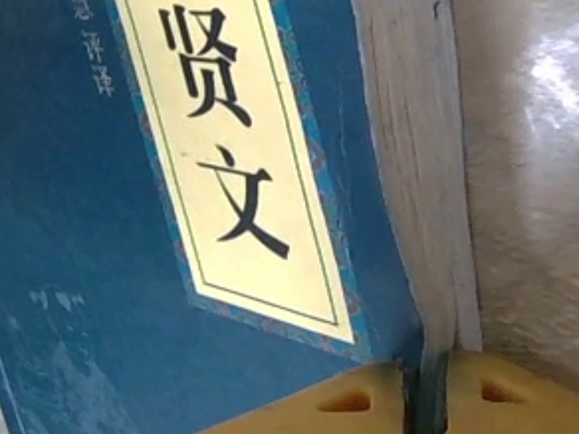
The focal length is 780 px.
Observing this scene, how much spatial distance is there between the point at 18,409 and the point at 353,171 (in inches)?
5.16

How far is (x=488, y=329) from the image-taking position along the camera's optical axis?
94 mm

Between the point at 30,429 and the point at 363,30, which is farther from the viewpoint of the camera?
the point at 30,429

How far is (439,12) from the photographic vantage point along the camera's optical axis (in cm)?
7.8

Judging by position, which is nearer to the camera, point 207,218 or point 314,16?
point 314,16

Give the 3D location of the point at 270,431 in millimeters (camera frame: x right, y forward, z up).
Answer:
(-1, 77, -20)

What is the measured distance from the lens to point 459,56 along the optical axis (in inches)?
3.18

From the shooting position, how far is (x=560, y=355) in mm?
87

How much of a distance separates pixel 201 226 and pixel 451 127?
4.1cm

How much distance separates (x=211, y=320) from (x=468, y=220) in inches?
1.78

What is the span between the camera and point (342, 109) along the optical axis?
0.084 meters

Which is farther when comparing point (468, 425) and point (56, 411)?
point (56, 411)

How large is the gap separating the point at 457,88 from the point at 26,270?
10.3 cm

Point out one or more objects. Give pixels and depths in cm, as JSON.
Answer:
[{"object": "book", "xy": [14, 60], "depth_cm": 12.9}]

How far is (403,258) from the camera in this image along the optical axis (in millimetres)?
87

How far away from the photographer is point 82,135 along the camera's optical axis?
4.85 inches

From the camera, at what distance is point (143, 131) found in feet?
0.363

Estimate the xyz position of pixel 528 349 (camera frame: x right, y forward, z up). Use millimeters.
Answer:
(28, 90, -16)
